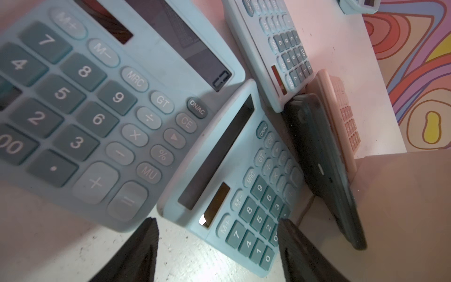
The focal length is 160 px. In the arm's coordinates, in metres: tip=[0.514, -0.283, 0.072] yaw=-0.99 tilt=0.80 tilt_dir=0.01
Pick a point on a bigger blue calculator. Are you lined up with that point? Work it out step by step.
Bigger blue calculator: pixel (97, 97)
Going straight down, the gripper lands at: (208, 215)
Error right in the image ≈ -0.075 m
Error up in the image ≈ 0.075 m
Image right, in the arm's axes = (cos(yaw), sin(yaw)) = (cos(-0.99), sin(-0.99)) = (0.549, -0.836)
Image up, in the arm's axes = (-sin(yaw), cos(yaw)) = (0.836, 0.549)
Move = error right · image right + error up · image up = -0.075 · (0.549, -0.836) + 0.075 · (0.836, 0.549) = (0.022, 0.104) m
Goal = tip + move = (0.514, -0.283) + (0.022, 0.104) = (0.536, -0.179) m
Length of the move = √(0.022² + 0.104²) = 0.106 m
Lined up (within 0.02 m)? 0.106 ≥ 0.02, so no
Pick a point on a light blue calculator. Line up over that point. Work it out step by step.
Light blue calculator: pixel (244, 195)
Going straight down, the gripper lands at: (208, 215)
Error right in the image ≈ 0.034 m
Error up in the image ≈ 0.011 m
Image right, in the arm's axes = (cos(yaw), sin(yaw)) = (cos(-0.99), sin(-0.99)) = (0.549, -0.836)
Image up, in the arm's axes = (-sin(yaw), cos(yaw)) = (0.836, 0.549)
Move = error right · image right + error up · image up = 0.034 · (0.549, -0.836) + 0.011 · (0.836, 0.549) = (0.028, -0.022) m
Goal = tip + move = (0.514, -0.283) + (0.028, -0.022) = (0.542, -0.305) m
Length of the move = √(0.028² + (-0.022)²) = 0.036 m
Lined up already (within 0.02 m)? 0.036 ≥ 0.02, so no
